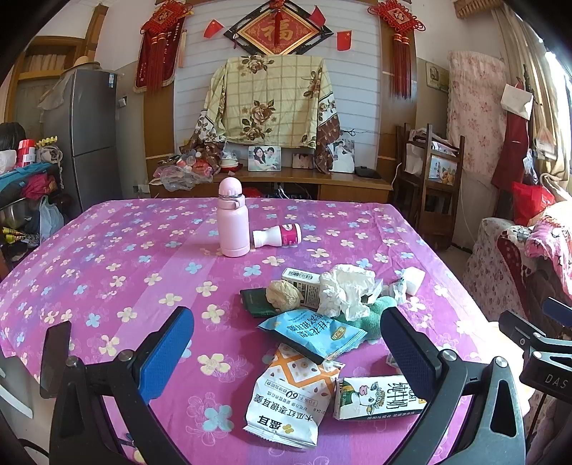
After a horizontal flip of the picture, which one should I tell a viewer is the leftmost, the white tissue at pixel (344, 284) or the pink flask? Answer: the white tissue
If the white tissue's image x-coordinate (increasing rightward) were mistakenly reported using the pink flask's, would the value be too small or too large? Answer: too small
